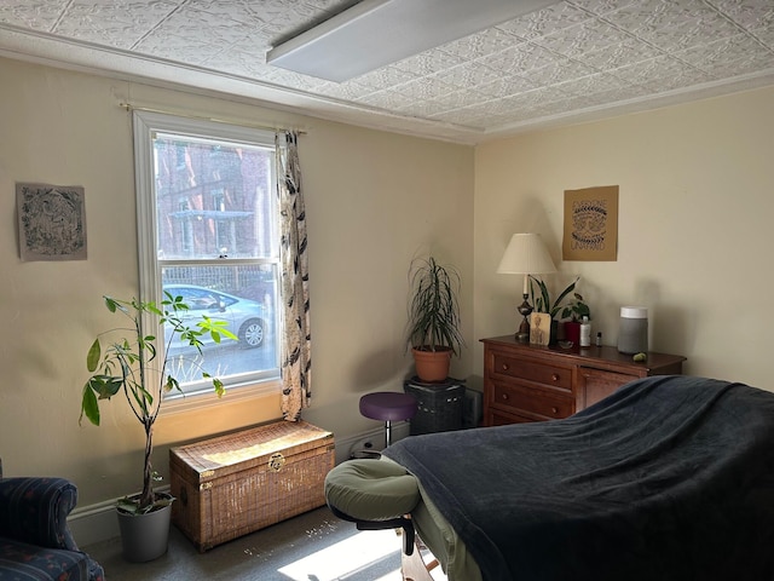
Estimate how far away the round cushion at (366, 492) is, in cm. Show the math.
Edge pixels: (323, 489), (420, 489)
True span ≈ 33.9 cm
Span in pixels = 420 − 323 = 97 px
Focal length ≈ 540 px
Distance from the camera = focal length × true span ÷ span in pixels = 540 × 33.9 ÷ 97 = 188.7 cm
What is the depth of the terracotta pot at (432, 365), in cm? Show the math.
Edge pixels: (412, 355), (452, 355)
True span ≈ 29.2 cm
Span in pixels = 452 − 412 = 40 px
Distance from the camera = focal length × true span ÷ span in pixels = 540 × 29.2 ÷ 40 = 394.2 cm
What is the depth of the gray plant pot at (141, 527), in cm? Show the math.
Edge pixels: (163, 497), (163, 555)
True span ≈ 28.2 cm
Span in pixels = 555 − 497 = 58 px
Distance from the camera = focal length × true span ÷ span in pixels = 540 × 28.2 ÷ 58 = 262.6 cm
